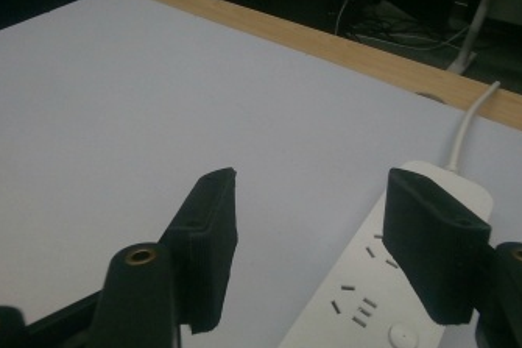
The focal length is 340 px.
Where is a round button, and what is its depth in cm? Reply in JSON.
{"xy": [404, 337], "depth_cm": 17.5}
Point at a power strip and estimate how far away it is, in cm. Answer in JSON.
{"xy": [365, 320], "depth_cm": 18.1}
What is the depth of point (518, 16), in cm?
137.3
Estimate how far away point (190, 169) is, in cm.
29.7
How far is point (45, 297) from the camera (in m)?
0.23
